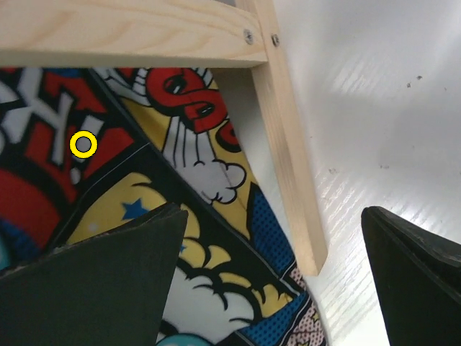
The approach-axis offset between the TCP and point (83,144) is 0.020m.
